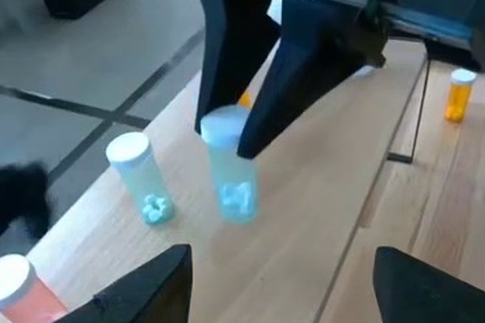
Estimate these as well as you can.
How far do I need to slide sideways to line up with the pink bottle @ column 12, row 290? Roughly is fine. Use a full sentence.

The lateral offset of the pink bottle @ column 12, row 290 from the gripper fingertips is 5 inches left.

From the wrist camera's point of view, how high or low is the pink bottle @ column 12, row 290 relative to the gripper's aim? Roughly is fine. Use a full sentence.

Aligning the fingers with the pink bottle @ column 12, row 290, as seen in the wrist camera, takes a vertical move of 2 inches down.

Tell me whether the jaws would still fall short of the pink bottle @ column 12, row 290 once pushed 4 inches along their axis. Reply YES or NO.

NO

